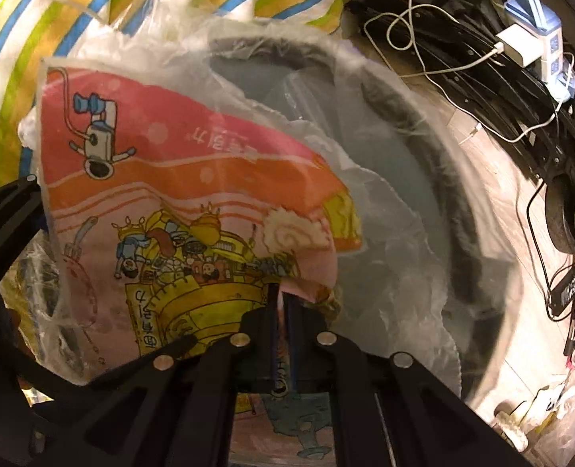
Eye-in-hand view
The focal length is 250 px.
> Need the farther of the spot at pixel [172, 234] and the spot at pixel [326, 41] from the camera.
the spot at pixel [172, 234]
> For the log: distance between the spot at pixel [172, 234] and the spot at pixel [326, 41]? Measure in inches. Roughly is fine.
4 inches
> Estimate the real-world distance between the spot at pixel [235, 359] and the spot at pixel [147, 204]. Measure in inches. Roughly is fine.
3 inches
